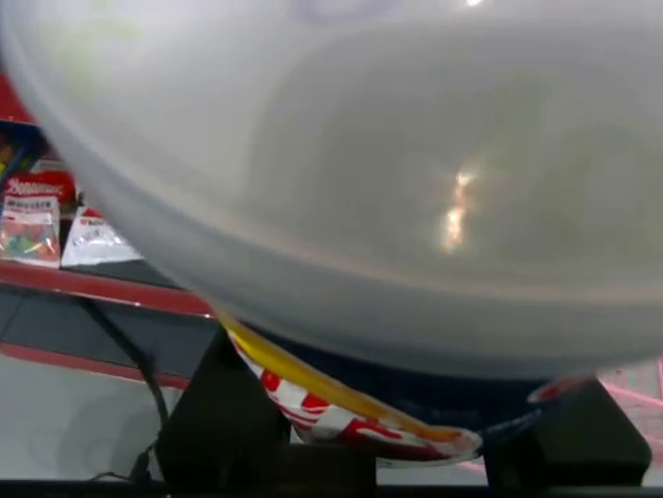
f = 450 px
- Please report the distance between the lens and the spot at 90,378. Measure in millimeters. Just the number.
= 1140
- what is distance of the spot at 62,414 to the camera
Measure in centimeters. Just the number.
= 110.9
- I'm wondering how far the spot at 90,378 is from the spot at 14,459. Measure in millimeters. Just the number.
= 233
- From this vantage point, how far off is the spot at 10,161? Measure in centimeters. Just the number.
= 81.9
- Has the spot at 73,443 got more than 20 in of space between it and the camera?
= yes
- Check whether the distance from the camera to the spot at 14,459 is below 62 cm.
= no
